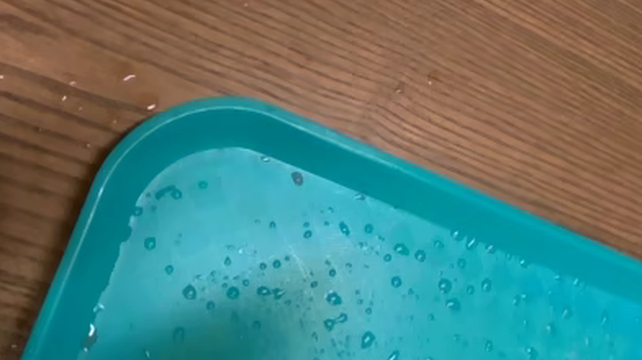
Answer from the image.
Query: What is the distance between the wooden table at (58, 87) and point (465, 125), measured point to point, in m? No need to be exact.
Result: 0.16 metres or so.
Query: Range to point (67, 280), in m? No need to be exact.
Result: Around 0.17 metres.
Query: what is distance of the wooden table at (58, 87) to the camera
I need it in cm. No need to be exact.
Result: The wooden table at (58, 87) sits about 19 centimetres away.
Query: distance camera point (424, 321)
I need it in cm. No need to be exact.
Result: That's 22 centimetres.
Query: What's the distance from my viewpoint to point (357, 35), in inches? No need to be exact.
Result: Estimated at 9 inches.
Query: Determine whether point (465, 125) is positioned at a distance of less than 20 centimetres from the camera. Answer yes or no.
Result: No.
